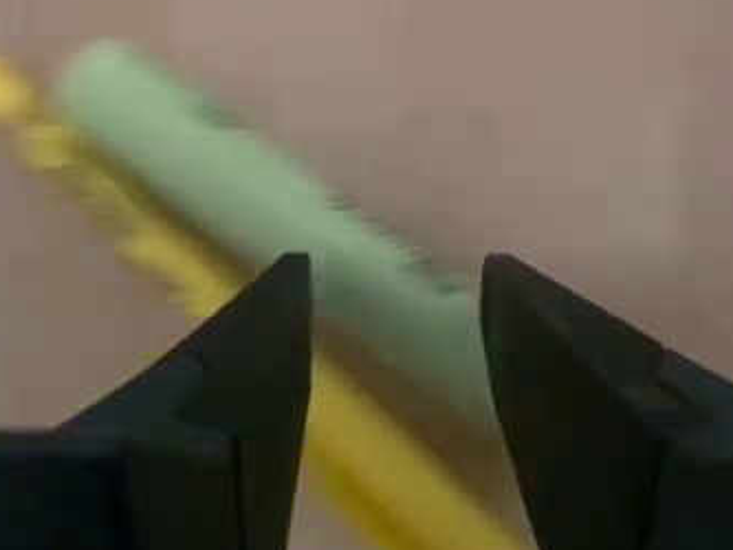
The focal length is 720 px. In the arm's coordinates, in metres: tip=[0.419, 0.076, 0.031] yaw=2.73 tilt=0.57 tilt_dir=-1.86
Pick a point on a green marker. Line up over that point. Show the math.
Green marker: pixel (260, 218)
Going straight down, the gripper lands at: (392, 310)
Offset right in the picture ≈ -0.021 m
Offset up in the picture ≈ 0.015 m
Picture right, in the arm's axes = (cos(yaw), sin(yaw)) = (cos(2.73), sin(2.73)) = (-0.916, 0.400)
Picture up, in the arm's axes = (-sin(yaw), cos(yaw)) = (-0.400, -0.916)
Move = offset right × picture right + offset up × picture up = -0.021 × (-0.916, 0.400) + 0.015 × (-0.400, -0.916) = (0.013, -0.022) m
Target = tip + move = (0.419, 0.076) + (0.013, -0.022) = (0.432, 0.054) m
Length of the move = √(0.013² + (-0.022)²) = 0.026 m
Already lined up (within 0.02 m)? 0.026 ≥ 0.02, so no
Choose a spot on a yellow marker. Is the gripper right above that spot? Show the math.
Yellow marker: pixel (348, 460)
Going straight down, the gripper lands at: (392, 310)
Offset right in the picture ≈ -0.007 m
Offset up in the picture ≈ -0.023 m
Picture right, in the arm's axes = (cos(yaw), sin(yaw)) = (cos(2.73), sin(2.73)) = (-0.916, 0.400)
Picture up, in the arm's axes = (-sin(yaw), cos(yaw)) = (-0.400, -0.916)
Move = offset right × picture right + offset up × picture up = -0.007 × (-0.916, 0.400) + (-0.023) × (-0.400, -0.916) = (0.016, 0.018) m
Target = tip + move = (0.419, 0.076) + (0.016, 0.018) = (0.435, 0.094) m
Length of the move = √(0.016² + 0.018²) = 0.024 m
Lined up (within 0.02 m)? 0.024 ≥ 0.02, so no
